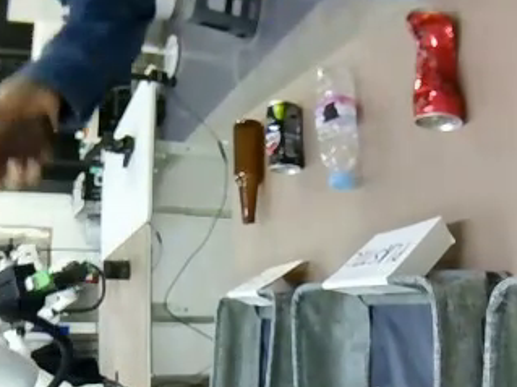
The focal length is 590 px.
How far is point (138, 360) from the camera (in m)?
2.101
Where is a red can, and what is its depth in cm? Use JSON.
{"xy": [440, 109], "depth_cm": 54.5}
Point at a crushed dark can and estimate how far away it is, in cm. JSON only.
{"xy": [286, 144], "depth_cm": 90.4}
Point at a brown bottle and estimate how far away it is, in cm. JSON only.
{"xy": [250, 140], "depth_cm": 106.4}
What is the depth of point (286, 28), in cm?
283.1
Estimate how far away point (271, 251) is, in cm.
103.5
